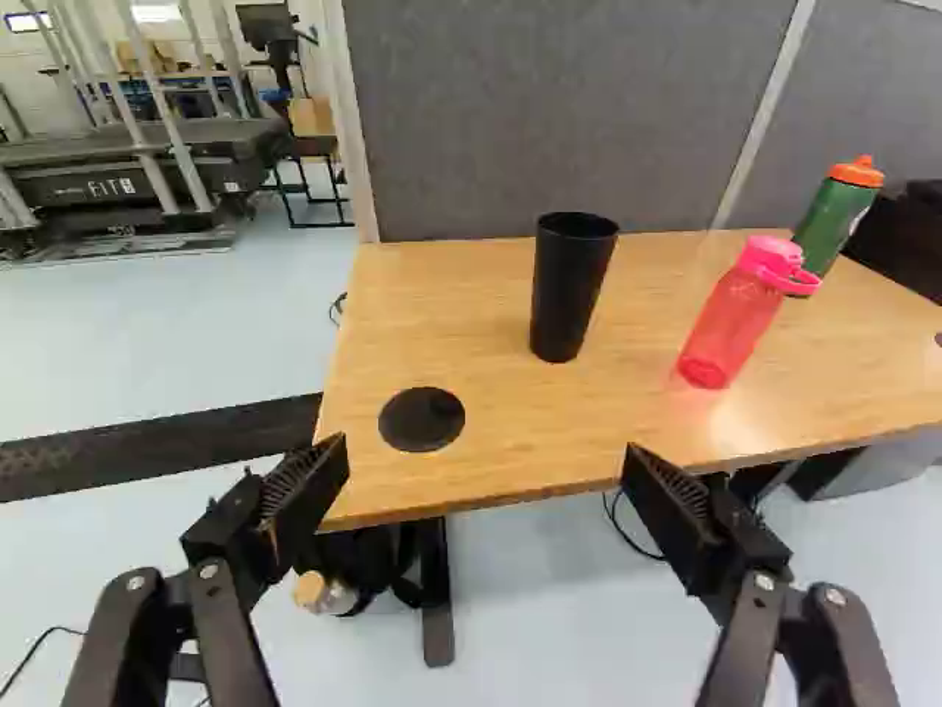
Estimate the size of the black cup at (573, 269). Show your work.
Physical size ~ 17.5 cm
Opposite edges: (565, 360), (578, 213)
Size in pixels = sqrt((578 - 565)**2 + (360 - 213)**2) = 148 px
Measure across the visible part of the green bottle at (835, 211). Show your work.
Physical size ~ 7.7 cm
Opposite edges: (814, 199), (857, 224)
Size in pixels = sqrt((857 - 814)**2 + (224 - 199)**2) = 50 px
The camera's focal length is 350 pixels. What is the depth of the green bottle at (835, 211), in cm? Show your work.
Distance = focal length * physical size / size in pixels = 350 * 7.7 / 50 = 53.9 cm
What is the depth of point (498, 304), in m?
0.573
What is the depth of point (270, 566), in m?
0.118
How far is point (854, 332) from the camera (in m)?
0.528
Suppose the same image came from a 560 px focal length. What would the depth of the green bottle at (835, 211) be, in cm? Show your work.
Distance = focal length * physical size / size in pixels = 560 * 7.7 / 50 = 86.2 cm
